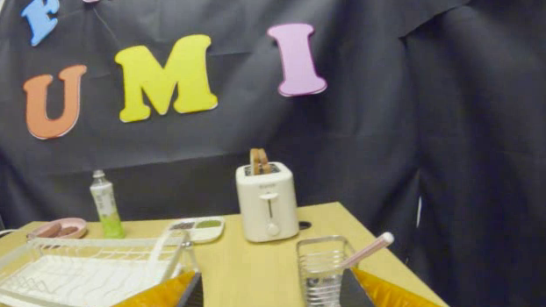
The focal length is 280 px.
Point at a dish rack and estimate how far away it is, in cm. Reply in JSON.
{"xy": [60, 279], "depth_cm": 38.2}
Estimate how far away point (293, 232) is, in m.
0.602
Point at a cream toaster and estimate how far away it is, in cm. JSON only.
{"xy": [267, 194], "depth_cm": 57.1}
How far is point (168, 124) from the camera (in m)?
0.857
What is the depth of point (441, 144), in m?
0.792
